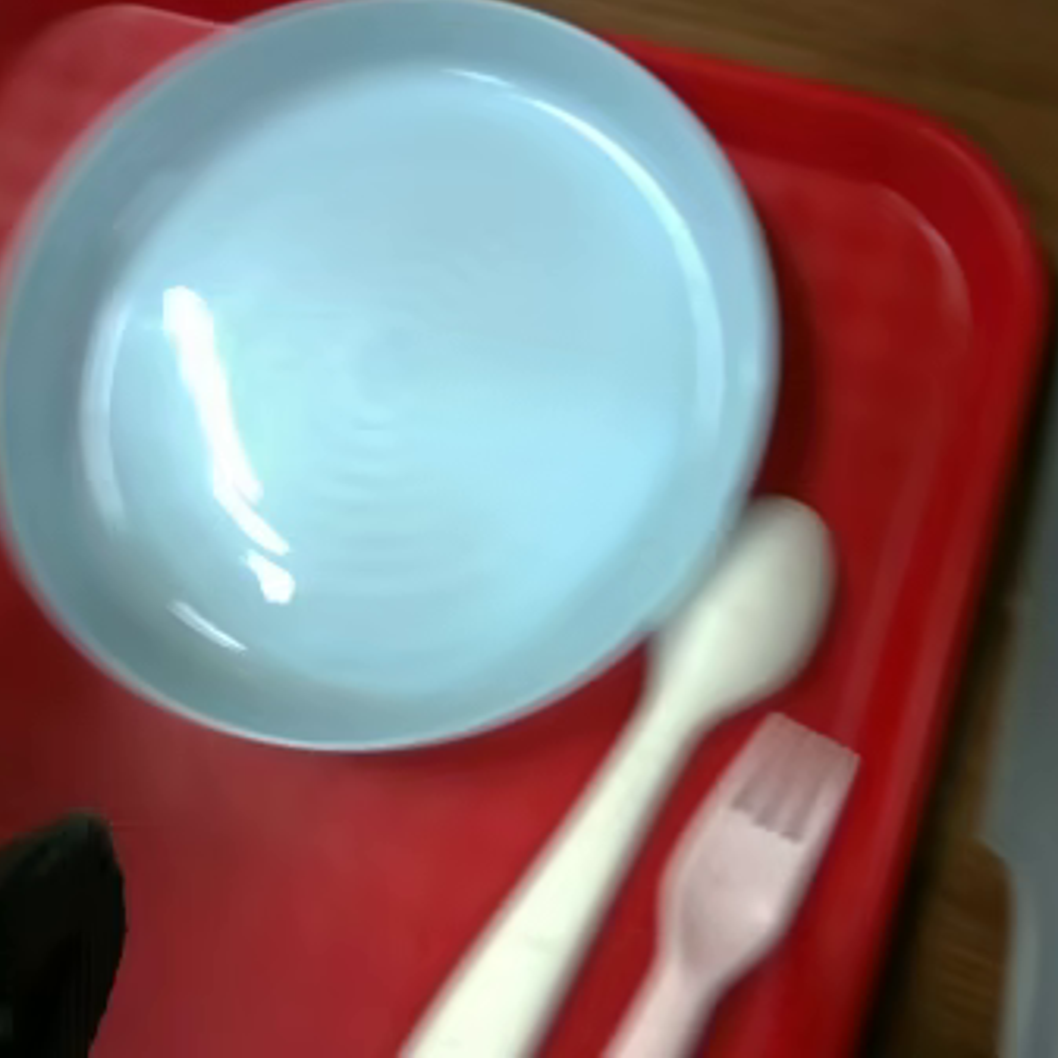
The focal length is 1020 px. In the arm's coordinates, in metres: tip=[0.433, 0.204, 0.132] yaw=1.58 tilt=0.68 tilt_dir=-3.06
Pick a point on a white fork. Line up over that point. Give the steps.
White fork: pixel (751, 849)
Spot straight below the gripper: (642, 801)
Offset right in the picture ~ 0.023 m
Offset up in the picture ~ -0.010 m
Picture right, in the arm's axes = (cos(yaw), sin(yaw)) = (cos(1.58), sin(1.58)) = (-0.009, 1.000)
Picture up, in the arm's axes = (-sin(yaw), cos(yaw)) = (-1.000, -0.009)
Move = offset right * picture right + offset up * picture up = 0.023 * (-0.009, 1.000) + (-0.010) * (-1.000, -0.009) = (0.010, 0.023) m
Goal = tip + move = (0.433, 0.204) + (0.010, 0.023) = (0.443, 0.227) m
Distance to move = sqrt(0.010**2 + 0.023**2) = 0.025 m
Lined up before moving (within 0.02 m)? 0.025 >= 0.02, so no
